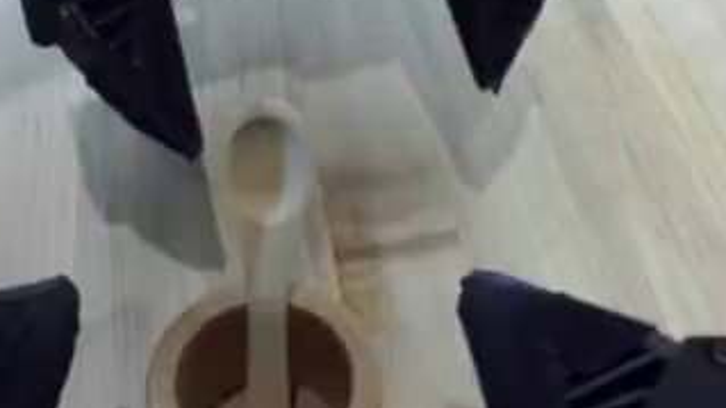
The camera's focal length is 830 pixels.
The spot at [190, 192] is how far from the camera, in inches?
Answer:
Maybe 12.1 inches.
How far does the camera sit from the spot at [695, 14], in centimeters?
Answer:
It's about 38.7 centimeters away.
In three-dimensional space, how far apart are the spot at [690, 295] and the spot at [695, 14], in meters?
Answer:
approx 0.149 meters
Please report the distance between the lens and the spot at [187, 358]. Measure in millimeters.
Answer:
I'd estimate 207 millimeters.
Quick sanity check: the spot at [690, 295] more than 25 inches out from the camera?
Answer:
no
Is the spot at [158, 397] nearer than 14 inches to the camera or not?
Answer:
yes
